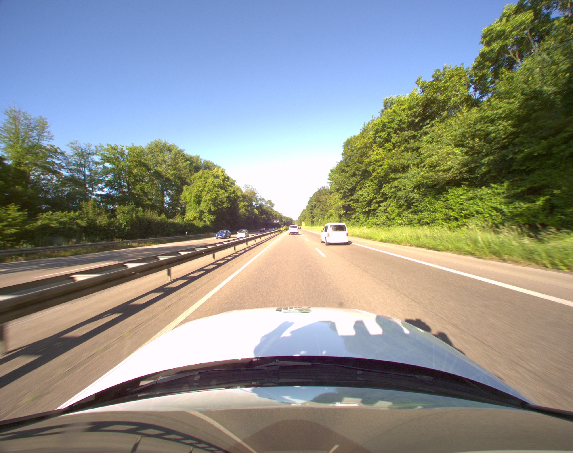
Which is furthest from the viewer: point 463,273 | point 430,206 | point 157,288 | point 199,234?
point 199,234

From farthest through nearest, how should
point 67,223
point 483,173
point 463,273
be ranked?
point 67,223, point 483,173, point 463,273

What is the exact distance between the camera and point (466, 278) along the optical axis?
5.96m

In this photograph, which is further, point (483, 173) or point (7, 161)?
point (7, 161)

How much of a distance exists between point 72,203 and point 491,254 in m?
47.9

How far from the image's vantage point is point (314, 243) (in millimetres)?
19236

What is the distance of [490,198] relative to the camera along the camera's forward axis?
1212 cm

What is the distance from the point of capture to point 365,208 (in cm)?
3056

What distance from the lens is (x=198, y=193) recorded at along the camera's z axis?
4825 cm

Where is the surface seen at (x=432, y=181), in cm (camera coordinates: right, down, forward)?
(1120, -336, 1689)

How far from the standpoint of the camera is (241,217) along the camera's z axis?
236 ft

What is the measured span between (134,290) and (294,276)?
4.70 metres

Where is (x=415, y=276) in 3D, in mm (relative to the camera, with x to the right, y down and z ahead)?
(3714, 1503, 6369)

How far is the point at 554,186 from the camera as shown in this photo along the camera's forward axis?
952cm

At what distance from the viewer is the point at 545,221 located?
32.5 feet

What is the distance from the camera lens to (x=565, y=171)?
9264mm

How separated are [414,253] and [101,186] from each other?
60089mm

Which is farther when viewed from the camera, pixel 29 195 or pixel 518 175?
pixel 29 195

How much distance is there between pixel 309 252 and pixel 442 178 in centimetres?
1019

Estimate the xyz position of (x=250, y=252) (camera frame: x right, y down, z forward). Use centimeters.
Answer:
(-248, 166, 1329)

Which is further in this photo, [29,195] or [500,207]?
[29,195]

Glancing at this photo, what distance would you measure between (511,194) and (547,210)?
1590 mm

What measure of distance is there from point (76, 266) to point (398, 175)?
25.1 meters
